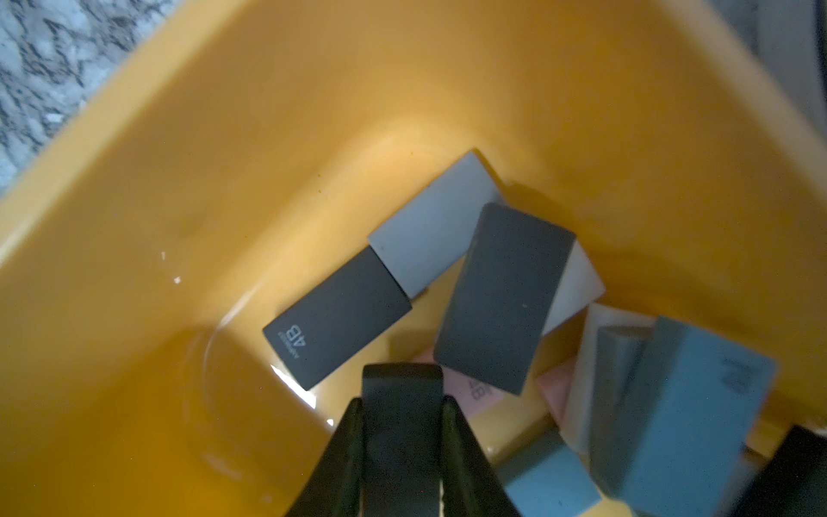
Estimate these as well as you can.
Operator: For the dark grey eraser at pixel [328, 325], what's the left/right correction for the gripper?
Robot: I'd say 0.025 meters to the left.
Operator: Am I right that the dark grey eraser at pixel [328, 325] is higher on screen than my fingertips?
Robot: Yes.
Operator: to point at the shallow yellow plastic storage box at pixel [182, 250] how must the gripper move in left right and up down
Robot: Just 0.053 meters to the left and 0.057 meters up.
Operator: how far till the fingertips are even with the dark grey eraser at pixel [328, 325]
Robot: The dark grey eraser at pixel [328, 325] is 0.012 meters ahead.
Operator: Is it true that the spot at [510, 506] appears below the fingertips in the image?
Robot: Yes.
